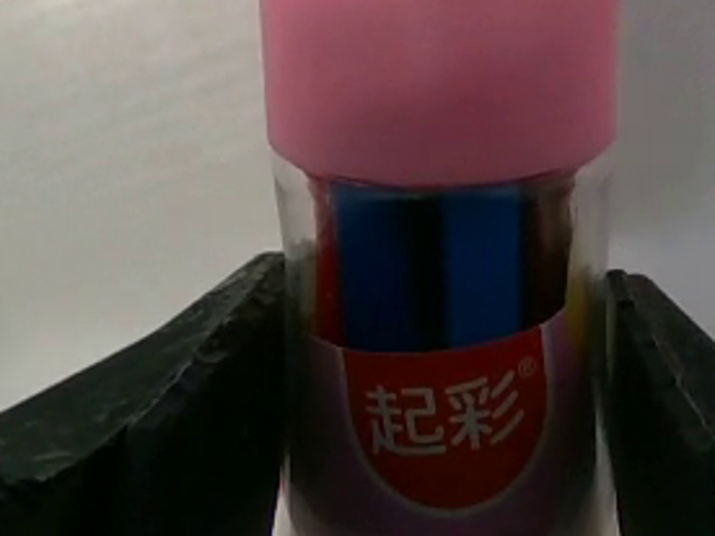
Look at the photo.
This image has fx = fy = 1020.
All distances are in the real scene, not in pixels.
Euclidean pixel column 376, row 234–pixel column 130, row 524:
4.7 cm
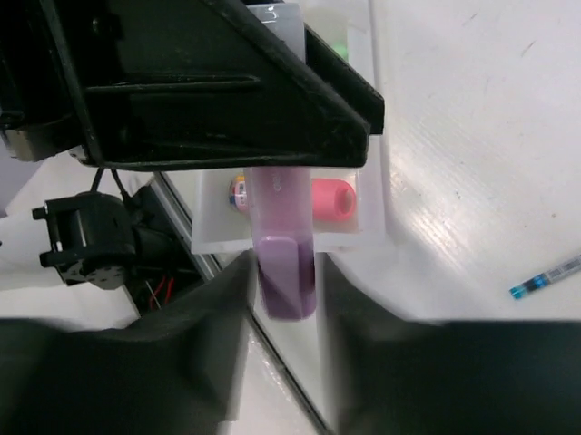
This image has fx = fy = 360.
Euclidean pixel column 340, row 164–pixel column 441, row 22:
34.9 cm
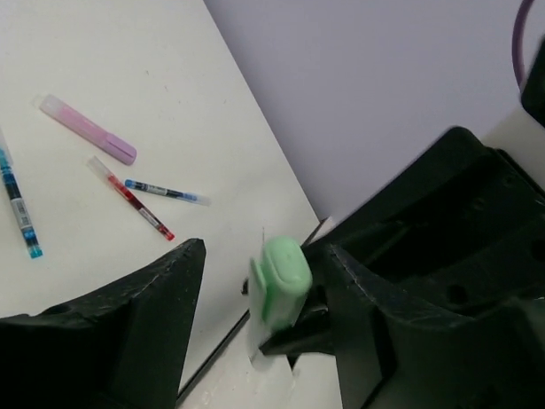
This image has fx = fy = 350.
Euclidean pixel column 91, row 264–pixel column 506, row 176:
37.9 cm
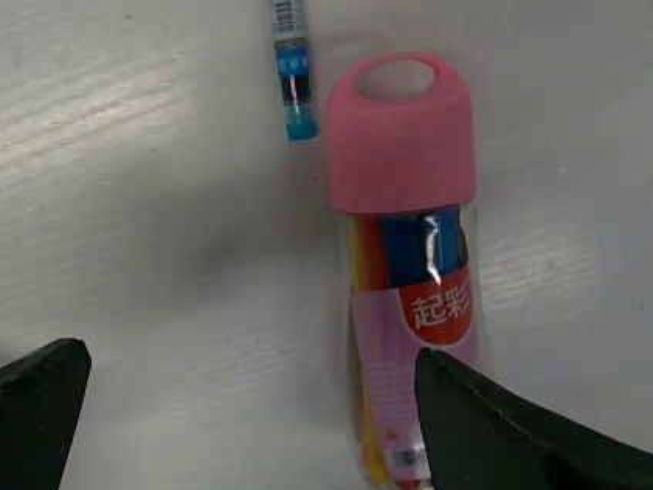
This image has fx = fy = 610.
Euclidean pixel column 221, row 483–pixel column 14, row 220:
12.1 cm
